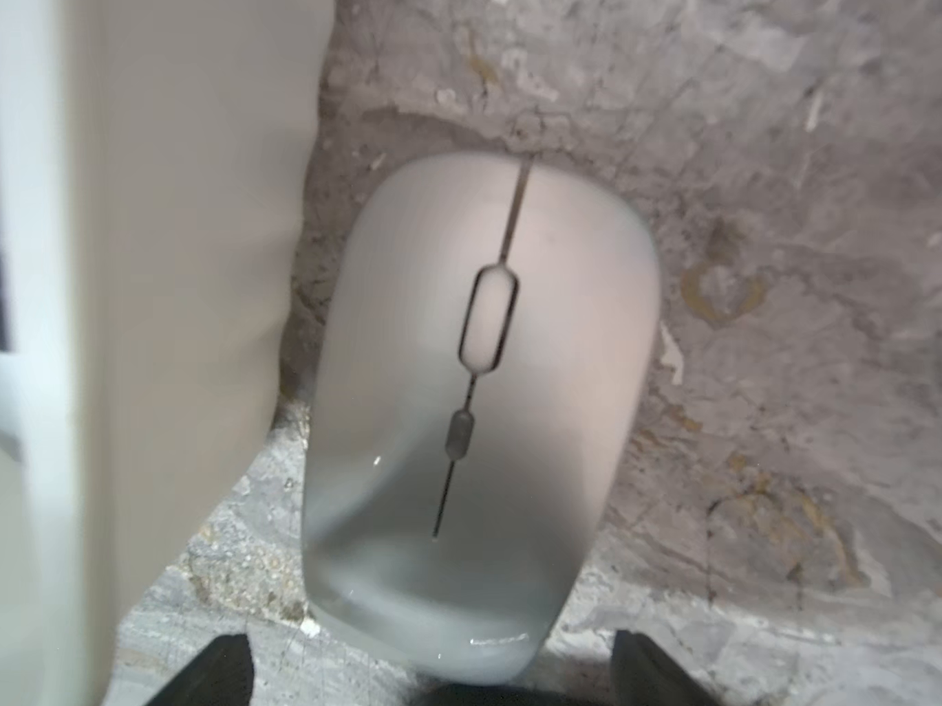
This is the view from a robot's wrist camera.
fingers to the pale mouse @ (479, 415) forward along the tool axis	0.6 centimeters.
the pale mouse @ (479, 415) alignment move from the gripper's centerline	Right 0.7 centimeters, then up 5.0 centimeters.
